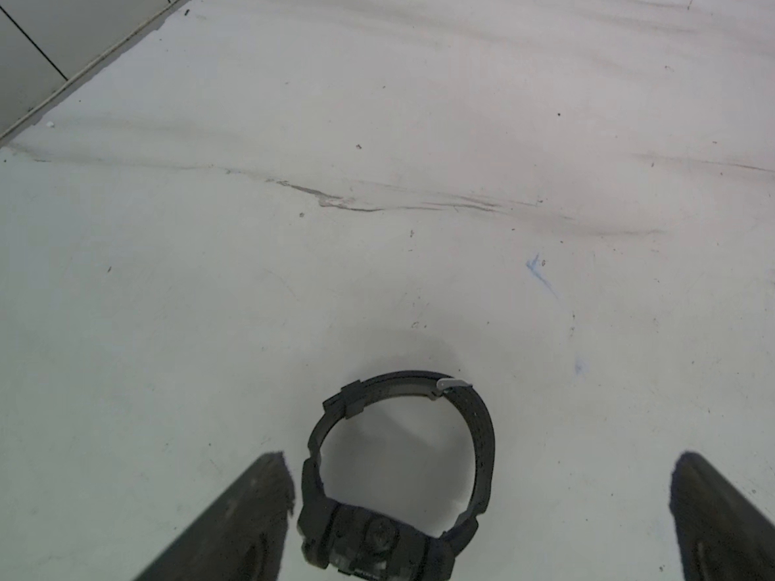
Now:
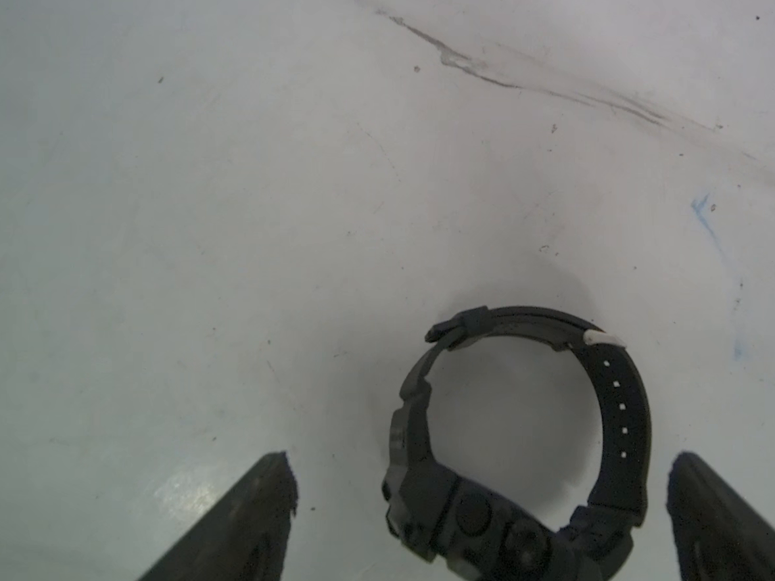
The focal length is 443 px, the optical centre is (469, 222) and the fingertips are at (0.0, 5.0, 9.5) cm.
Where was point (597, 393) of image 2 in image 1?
[468, 425]
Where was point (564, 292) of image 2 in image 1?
[435, 353]
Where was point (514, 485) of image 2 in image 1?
[408, 511]
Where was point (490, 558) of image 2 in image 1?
[353, 548]
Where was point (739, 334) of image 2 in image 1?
[577, 354]
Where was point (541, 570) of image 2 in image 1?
[392, 549]
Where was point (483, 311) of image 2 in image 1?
[358, 384]
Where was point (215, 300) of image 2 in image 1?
[166, 422]
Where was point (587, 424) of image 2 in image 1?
[465, 451]
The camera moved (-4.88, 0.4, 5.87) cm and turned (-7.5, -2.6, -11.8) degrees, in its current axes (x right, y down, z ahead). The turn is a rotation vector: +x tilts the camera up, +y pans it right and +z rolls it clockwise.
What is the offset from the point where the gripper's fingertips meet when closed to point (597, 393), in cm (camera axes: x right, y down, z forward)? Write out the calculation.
Same point in image 1: (468, 425)
Lens distortion: small
Without the rotation = (468, 425) rotated by (7.5, 2.6, 11.8) degrees = (454, 356)
Disparity in x = 454 - 597 = -143 px
Pixels from centre = 454 - 469 = -15 px
Depth = (focal length · move right - pixels from centre · move ahead) / disparity = (443 · (-4.88) - (-15) · 5.87) / (-143) = (-2161.84 - (-88.05)) / (-143) = -2073.79 / (-143) = 14.5 cm
Right of the camera ≈ 4.2 cm
Down from the camera ≈ 5.2 cm
From the fingertips = (right, down, depth) - fingertips = (4.2, 5.2, 14.5) - (0.0, 5.0, 9.5) = (4.2, 0.2, 5.0) cm
If I closed now, would that point be between the fingertips? no
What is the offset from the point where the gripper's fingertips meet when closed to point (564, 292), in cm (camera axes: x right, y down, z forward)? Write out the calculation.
Same point in image 1: (435, 353)
Lens distortion: small
Without the rotation = (435, 353) rotated by (7.5, 2.6, 11.8) degrees = (436, 285)
Disparity in x = 436 - 564 = -128 px
Pixels from centre = 436 - 469 = -33 px
Depth = (focal length · move right - pixels from centre · move ahead) / disparity = (443 · (-4.88) - (-33) · 5.87) / (-128) = (-2161.84 - (-193.71)) / (-128) = -1968.13 / (-128) = 15.4 cm
Right of the camera = (x - centre x) · depth / focal length = (564 - 469) · 15.4 / 443 = 3.3 cm
Down from the camera = (y - centre y) · depth / focal length = (292 - 222) · 15.4 / 443 = 2.4 cm
From the fingertips = (right, down, depth) - fingertips = (3.3, 2.4, 15.4) - (0.0, 5.0, 9.5) = (3.3, -2.6, 5.9) cm
If I closed now, would that point be between the fingertips? no
